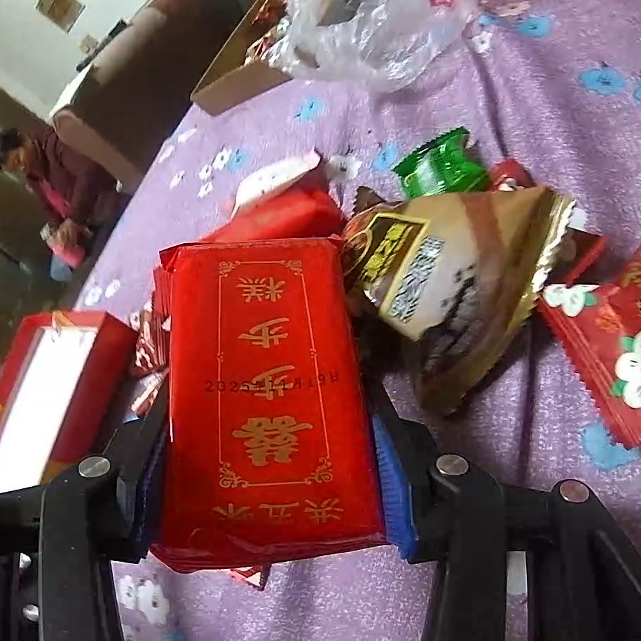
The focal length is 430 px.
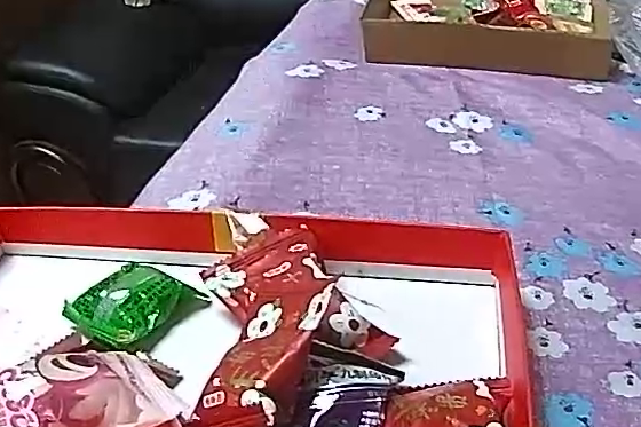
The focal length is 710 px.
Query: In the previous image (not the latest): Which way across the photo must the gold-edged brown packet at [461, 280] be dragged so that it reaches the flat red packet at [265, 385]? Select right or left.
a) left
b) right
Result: a
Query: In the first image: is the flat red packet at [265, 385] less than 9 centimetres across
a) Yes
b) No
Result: a
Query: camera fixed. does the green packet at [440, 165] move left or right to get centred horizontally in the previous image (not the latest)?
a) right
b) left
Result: b
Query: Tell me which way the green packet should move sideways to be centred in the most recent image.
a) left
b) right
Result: b
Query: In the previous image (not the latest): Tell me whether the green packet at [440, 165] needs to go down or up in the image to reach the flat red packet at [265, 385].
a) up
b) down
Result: b
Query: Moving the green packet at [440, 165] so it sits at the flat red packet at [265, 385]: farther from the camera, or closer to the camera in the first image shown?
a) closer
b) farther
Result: a
